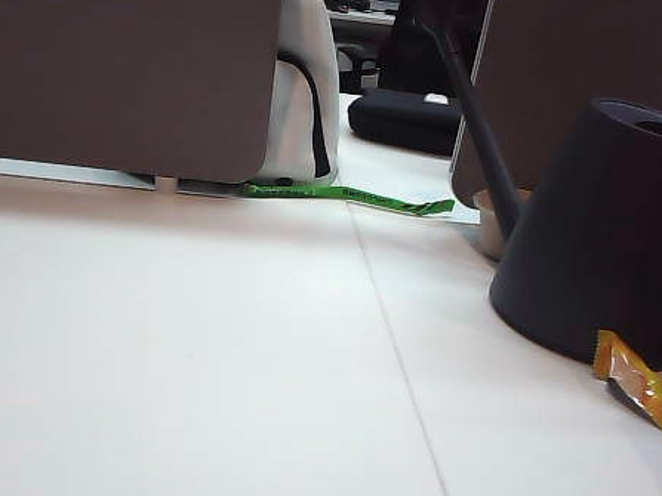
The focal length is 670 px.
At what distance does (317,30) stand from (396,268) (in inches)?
11.30

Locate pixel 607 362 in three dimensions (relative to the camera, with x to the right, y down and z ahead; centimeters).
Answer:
(19.0, 7.9, 47.7)

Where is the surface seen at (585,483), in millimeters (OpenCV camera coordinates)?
(140, 130, 377)

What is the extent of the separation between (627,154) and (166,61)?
1.343ft

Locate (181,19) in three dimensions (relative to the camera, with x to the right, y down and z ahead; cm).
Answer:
(-13.9, -21.1, 62.6)

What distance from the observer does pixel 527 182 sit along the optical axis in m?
0.724

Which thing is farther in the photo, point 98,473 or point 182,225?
point 182,225

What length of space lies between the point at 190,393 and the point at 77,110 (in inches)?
14.82

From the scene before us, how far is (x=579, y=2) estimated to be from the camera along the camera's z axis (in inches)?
25.87

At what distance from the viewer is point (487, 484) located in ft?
1.190

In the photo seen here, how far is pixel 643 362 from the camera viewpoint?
0.480 meters

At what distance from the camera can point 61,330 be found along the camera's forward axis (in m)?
0.434

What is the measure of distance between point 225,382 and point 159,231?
0.240 metres

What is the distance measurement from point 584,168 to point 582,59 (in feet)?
0.758

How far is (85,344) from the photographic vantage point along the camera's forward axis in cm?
42.4

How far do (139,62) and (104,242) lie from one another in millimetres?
184

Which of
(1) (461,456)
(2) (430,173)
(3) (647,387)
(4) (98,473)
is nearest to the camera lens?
(4) (98,473)

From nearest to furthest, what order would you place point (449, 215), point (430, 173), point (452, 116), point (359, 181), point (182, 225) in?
point (182, 225) → point (449, 215) → point (359, 181) → point (430, 173) → point (452, 116)

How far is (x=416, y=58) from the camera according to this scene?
9.577 ft

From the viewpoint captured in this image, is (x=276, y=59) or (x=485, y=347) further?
(x=276, y=59)

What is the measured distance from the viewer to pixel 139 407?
37.4 centimetres

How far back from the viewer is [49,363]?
1.312 ft
